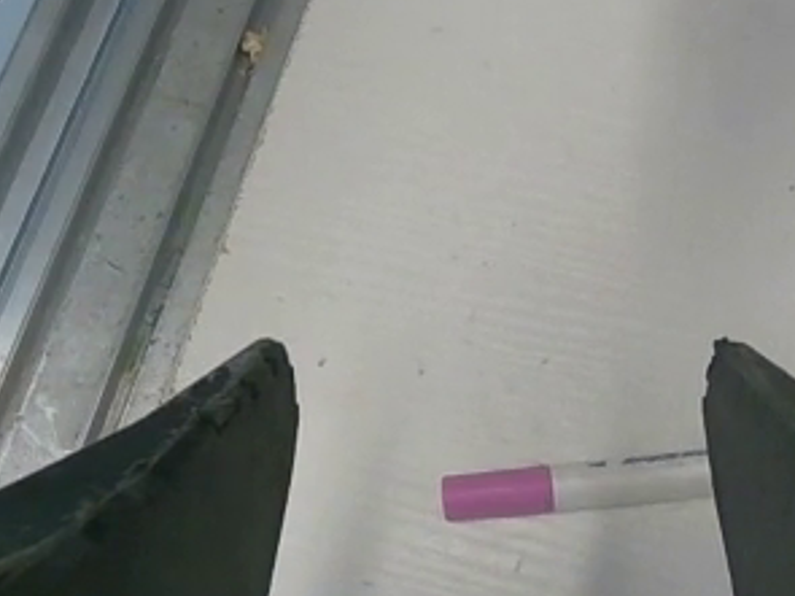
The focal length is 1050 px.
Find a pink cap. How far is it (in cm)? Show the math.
Location: (481, 494)
Edges: (442, 498), (552, 490)
Apparent size = sqrt((552 - 442)^2 + (498 - 490)^2) = 110 px
True size: about 3.1 cm
Distance from the camera = focal length * true size / apparent size = 1050 * 3.1 / 110 = 29.6 cm
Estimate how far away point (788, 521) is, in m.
0.109
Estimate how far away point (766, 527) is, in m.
0.117
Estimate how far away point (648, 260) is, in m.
0.320
